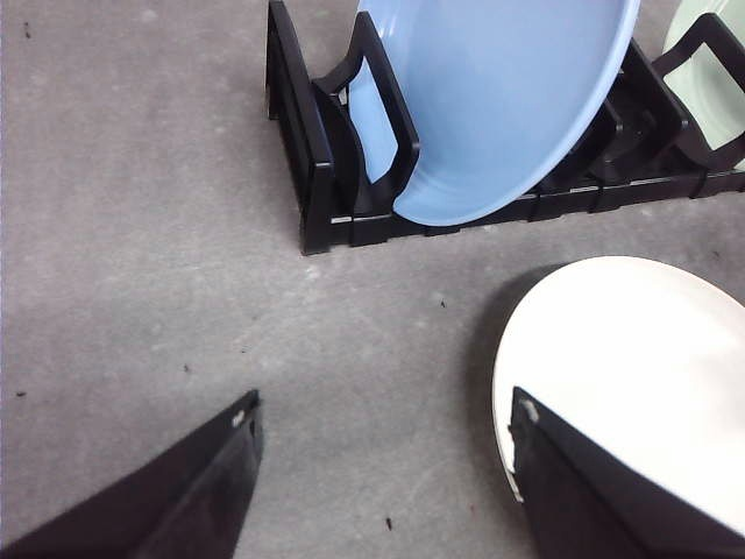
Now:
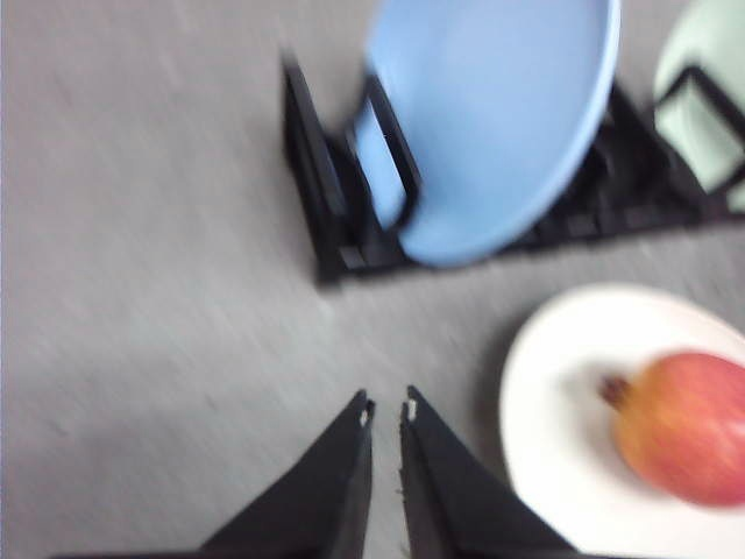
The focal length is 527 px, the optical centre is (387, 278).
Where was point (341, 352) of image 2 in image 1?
[325, 315]
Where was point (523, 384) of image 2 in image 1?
[515, 352]
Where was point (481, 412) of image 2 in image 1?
[471, 380]
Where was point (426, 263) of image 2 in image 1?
[419, 223]
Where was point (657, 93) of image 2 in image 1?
[666, 44]
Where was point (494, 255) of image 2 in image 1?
[490, 216]
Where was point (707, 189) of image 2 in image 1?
[715, 151]
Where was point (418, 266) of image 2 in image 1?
[410, 225]
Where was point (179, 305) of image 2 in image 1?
[152, 262]
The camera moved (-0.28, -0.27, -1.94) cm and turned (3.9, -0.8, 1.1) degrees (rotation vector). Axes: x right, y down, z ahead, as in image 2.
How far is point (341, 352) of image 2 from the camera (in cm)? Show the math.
In image 1: (325, 315)
Lens distortion: small
With the camera's turn undone = (325, 315) rotated by (-3.9, 0.8, -1.1) degrees = (333, 352)
Shift in x = 333 - 341 = -8 px, too small to triangulate
Estimated depth: about 31.7 cm
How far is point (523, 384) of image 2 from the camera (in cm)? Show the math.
In image 1: (515, 352)
Lens distortion: small
With the camera's turn undone = (515, 352) rotated by (-3.9, 0.8, -1.1) degrees = (526, 387)
Shift in x = 526 - 523 = 3 px, too small to triangulate
Estimated depth: about 31.0 cm
